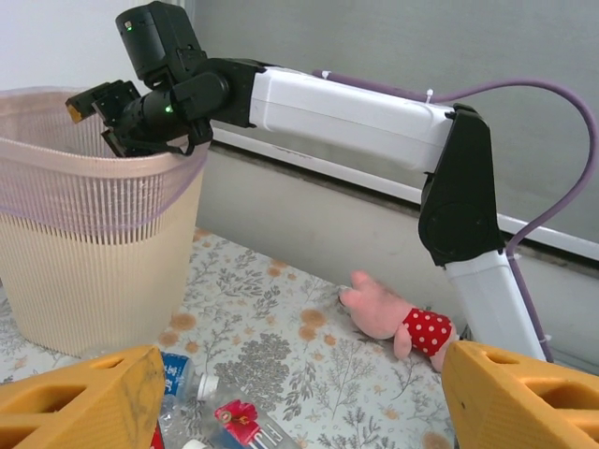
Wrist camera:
Operator: Which has more distance from the camera: point (148,222) or point (213,229)?
Robot: point (213,229)
Operator: Estimate the camera's range to point (152,321). Answer in millimeters.
Robot: roughly 512 mm
Operator: Depth of point (399,340) from the viewer in millimeters?
Robot: roughly 595 mm
